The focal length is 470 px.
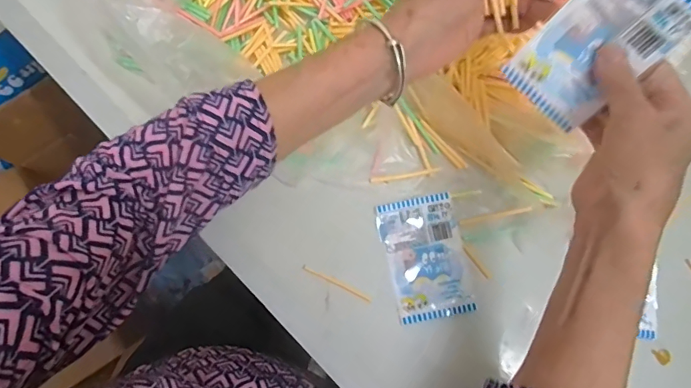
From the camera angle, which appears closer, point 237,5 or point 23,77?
point 237,5

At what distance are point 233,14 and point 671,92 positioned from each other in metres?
0.368

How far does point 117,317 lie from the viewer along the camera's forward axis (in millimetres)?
299

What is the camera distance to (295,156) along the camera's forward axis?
1.392ft

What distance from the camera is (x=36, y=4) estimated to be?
18.78 inches

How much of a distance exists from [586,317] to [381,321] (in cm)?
16.9

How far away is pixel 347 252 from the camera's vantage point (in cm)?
41.2

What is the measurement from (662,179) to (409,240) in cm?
20.3

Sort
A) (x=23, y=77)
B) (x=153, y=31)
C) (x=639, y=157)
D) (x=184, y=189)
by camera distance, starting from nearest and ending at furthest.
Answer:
1. (x=639, y=157)
2. (x=184, y=189)
3. (x=153, y=31)
4. (x=23, y=77)

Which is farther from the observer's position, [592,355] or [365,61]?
[365,61]

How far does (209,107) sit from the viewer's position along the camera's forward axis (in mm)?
305

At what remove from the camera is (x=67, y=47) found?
46.1cm

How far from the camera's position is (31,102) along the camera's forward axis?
735mm

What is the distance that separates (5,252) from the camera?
21.9 centimetres

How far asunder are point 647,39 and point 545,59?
6.0 cm

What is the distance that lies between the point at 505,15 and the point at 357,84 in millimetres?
135

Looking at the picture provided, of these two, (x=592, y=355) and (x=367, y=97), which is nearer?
(x=592, y=355)

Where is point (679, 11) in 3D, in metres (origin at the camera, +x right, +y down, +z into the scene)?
(0.204, -0.111, 0.285)

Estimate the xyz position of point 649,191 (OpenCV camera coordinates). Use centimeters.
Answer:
(16.8, -0.1, 25.8)

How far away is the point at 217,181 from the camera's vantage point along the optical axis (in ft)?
1.039

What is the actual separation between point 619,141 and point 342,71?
175 mm

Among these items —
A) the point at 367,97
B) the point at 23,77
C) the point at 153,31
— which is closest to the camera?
the point at 367,97

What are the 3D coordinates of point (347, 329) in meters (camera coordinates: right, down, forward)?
(0.002, 0.114, 0.394)
